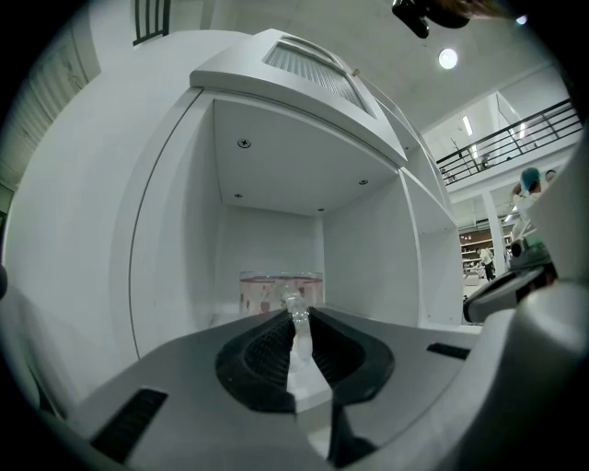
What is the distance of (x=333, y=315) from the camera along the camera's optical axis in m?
0.09

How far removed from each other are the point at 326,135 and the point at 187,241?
0.17 meters

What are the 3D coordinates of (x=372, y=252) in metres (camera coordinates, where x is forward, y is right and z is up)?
(0.222, 0.133, -0.028)

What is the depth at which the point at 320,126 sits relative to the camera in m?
0.12

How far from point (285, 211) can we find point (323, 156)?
183 mm

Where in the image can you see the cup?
[275, 289]

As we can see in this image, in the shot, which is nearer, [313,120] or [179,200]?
[179,200]

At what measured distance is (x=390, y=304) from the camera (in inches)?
6.98

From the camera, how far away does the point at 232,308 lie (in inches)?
9.94

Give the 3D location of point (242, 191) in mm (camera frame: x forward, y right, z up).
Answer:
(234, -96, 80)

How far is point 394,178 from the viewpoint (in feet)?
0.61

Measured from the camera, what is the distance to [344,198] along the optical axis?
26.2 cm

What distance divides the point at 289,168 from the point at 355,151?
9.0 centimetres

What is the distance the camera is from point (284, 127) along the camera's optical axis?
4.63 inches

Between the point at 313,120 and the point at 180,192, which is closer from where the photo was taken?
the point at 180,192

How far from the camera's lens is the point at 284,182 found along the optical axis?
0.21 meters

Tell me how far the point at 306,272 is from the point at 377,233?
19.0cm

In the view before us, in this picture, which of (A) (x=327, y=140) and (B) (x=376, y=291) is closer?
(A) (x=327, y=140)
